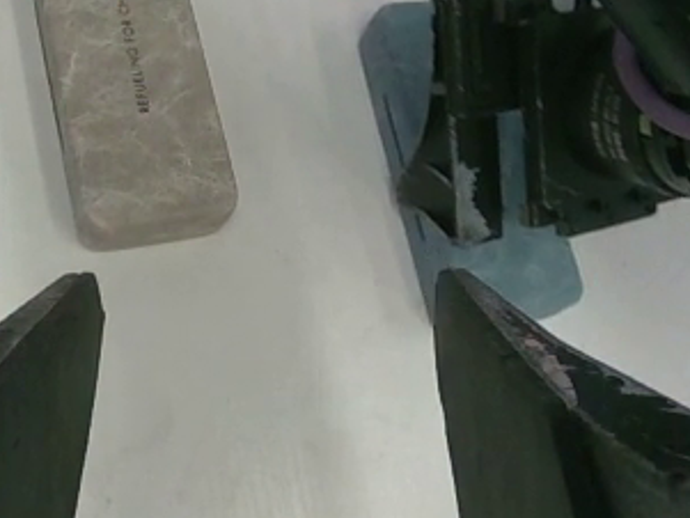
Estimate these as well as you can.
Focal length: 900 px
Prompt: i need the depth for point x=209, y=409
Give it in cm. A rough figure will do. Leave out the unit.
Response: 38

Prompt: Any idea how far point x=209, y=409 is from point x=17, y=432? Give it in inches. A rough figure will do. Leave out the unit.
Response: 11

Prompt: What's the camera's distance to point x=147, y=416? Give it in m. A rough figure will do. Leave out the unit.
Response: 0.37

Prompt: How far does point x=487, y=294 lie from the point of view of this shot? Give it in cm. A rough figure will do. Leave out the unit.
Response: 13

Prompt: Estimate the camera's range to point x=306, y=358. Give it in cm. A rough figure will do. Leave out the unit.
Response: 40

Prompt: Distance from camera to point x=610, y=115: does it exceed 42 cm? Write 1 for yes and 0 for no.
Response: 0

